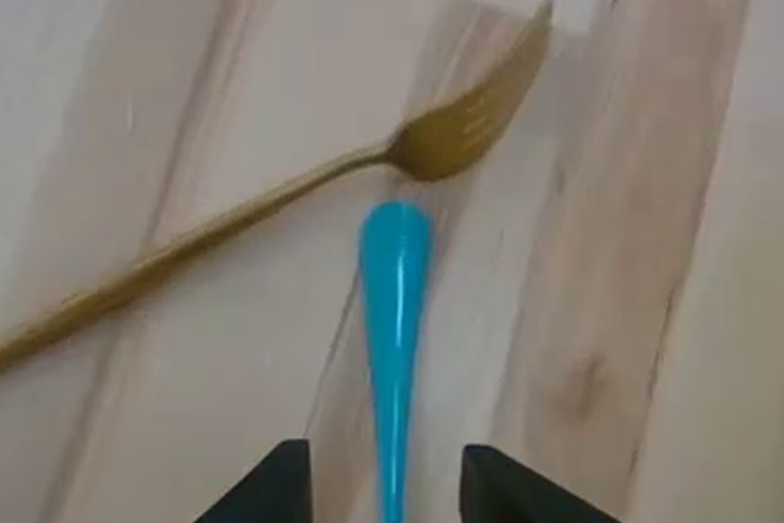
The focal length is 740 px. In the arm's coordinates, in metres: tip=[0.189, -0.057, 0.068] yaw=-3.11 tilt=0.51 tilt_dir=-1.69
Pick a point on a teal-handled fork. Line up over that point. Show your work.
Teal-handled fork: pixel (389, 421)
Going straight down, the gripper lands at: (337, 468)
Offset right in the image: about 0.013 m
Offset up in the image: about 0.013 m
Image right, in the arm's axes = (cos(yaw), sin(yaw)) = (cos(-3.11), sin(-3.11)) = (-1.000, -0.032)
Image up, in the arm's axes = (-sin(yaw), cos(yaw)) = (0.032, -1.000)
Move = offset right * image right + offset up * image up = 0.013 * (-1.000, -0.032) + 0.013 * (0.032, -1.000) = (-0.013, -0.013) m
Goal = tip + move = (0.189, -0.057) + (-0.013, -0.013) = (0.176, -0.070) m
Distance to move = sqrt((-0.013)^2 + (-0.013)^2) = 0.018 m
Lined up to begin with (within 0.02 m)? 0.018 < 0.02, so yes
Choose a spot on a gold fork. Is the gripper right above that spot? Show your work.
Gold fork: pixel (198, 244)
Going straight down, the gripper lands at: (337, 468)
Offset right in the image: about -0.036 m
Offset up in the image: about 0.058 m
Image right, in the arm's axes = (cos(yaw), sin(yaw)) = (cos(-3.11), sin(-3.11)) = (-1.000, -0.032)
Image up, in the arm's axes = (-sin(yaw), cos(yaw)) = (0.032, -1.000)
Move = offset right * image right + offset up * image up = -0.036 * (-1.000, -0.032) + 0.058 * (0.032, -1.000) = (0.038, -0.057) m
Goal = tip + move = (0.189, -0.057) + (0.038, -0.057) = (0.227, -0.114) m
Distance to move = sqrt(0.038^2 + (-0.057)^2) = 0.069 m
Lined up (within 0.02 m)? 0.069 >= 0.02, so no
